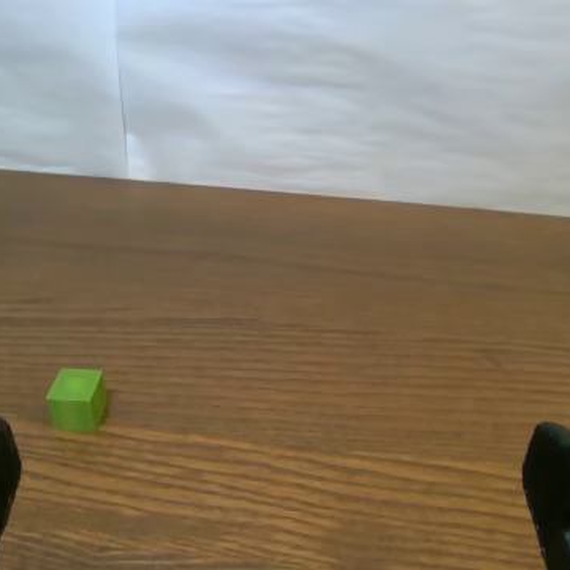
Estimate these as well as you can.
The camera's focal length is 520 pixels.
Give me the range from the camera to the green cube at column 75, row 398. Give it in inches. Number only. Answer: 12.0
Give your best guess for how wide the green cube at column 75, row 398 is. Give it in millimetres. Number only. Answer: 33
